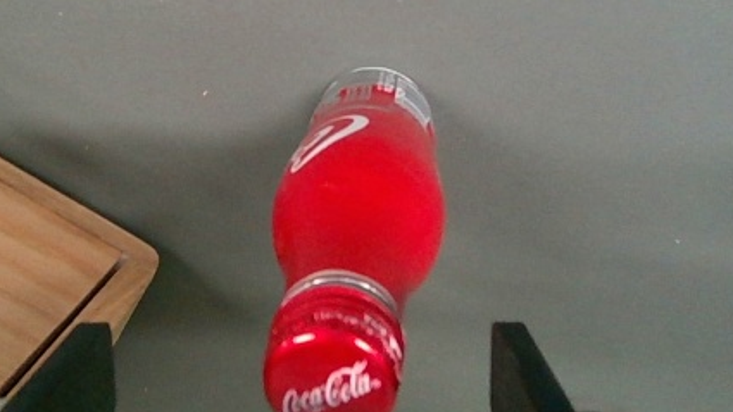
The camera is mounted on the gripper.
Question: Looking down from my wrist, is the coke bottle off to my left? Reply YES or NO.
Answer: NO

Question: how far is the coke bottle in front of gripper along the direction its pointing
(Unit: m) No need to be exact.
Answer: 0.03 m

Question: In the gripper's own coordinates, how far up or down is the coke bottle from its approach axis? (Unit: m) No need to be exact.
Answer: up: 0.03 m

